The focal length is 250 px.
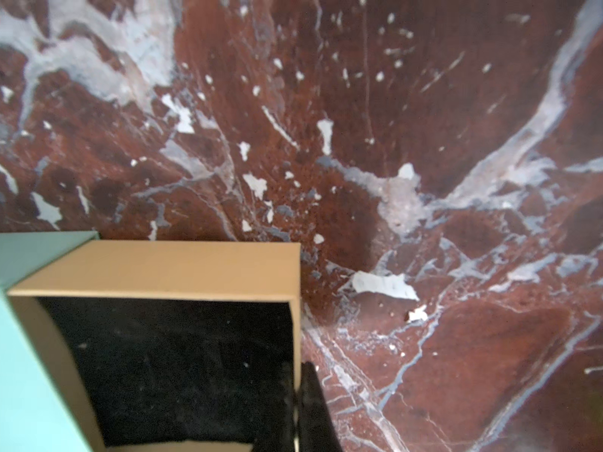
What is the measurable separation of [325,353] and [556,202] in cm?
10.1

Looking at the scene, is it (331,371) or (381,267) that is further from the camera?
(331,371)

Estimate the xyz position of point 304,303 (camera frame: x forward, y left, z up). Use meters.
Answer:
(0.107, -0.001, -0.030)

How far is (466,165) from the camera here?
85 mm

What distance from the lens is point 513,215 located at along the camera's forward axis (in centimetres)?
9.1

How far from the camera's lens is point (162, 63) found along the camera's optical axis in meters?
0.077

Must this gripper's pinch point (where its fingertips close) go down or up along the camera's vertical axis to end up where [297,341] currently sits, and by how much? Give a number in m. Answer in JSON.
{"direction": "up", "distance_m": 0.017}

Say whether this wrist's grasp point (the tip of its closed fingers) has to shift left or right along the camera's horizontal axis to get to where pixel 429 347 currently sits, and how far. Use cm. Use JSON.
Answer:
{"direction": "right", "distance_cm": 5.8}

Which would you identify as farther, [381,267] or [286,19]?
[381,267]

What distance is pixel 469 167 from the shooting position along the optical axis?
8.5 centimetres

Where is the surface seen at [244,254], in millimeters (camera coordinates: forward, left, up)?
(87, 20, -9)

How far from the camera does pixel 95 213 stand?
0.095m

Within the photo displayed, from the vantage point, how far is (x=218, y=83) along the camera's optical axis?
7.8 centimetres

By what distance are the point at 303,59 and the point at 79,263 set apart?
91mm

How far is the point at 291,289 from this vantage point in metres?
0.072

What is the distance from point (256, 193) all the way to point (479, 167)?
7.5cm

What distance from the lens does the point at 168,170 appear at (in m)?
0.088

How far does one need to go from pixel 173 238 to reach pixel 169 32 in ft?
0.208

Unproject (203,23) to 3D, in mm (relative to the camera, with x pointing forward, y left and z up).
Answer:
(73, 28, 55)

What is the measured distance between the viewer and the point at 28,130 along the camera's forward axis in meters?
0.085

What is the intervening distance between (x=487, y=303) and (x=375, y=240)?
0.053 meters

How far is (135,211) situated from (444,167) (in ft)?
0.364

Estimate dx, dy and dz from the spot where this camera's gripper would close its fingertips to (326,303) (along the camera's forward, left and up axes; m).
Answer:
(0.011, -0.012, 0.021)

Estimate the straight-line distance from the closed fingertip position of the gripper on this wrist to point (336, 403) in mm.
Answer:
49

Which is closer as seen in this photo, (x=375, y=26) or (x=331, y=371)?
(x=375, y=26)
